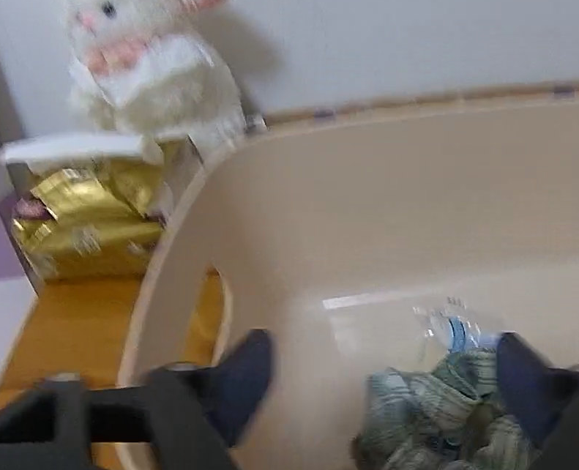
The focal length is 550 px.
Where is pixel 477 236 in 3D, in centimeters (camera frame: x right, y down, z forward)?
(10.5, 0.1, 29.5)

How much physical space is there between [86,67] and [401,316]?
0.33 meters

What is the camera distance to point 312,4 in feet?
1.62

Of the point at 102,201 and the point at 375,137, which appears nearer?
the point at 375,137

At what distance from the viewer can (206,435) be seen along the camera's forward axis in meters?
0.08

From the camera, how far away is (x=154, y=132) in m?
0.43

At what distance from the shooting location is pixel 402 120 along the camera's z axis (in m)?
0.26

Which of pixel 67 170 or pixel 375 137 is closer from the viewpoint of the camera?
pixel 375 137

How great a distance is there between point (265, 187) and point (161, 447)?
0.693 feet

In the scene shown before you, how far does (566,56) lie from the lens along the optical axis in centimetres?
49.8

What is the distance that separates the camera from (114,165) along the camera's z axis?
0.38 meters

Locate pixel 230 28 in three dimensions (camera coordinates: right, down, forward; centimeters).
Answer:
(-6.4, -20.2, 51.3)

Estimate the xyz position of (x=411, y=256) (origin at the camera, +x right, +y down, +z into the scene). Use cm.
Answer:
(6.9, 1.3, 30.7)

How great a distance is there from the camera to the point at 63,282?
41.2 cm

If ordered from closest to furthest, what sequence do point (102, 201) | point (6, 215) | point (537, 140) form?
point (537, 140)
point (102, 201)
point (6, 215)

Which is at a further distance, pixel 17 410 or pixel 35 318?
pixel 35 318

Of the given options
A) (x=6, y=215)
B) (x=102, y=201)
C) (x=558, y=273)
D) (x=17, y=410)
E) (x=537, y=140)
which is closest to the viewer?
(x=17, y=410)

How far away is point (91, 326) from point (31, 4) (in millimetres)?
358

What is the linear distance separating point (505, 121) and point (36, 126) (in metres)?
0.53

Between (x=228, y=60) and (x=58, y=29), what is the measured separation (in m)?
0.19

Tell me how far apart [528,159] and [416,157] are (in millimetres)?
60

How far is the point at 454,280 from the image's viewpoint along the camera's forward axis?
0.31 metres

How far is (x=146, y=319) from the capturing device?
186 millimetres
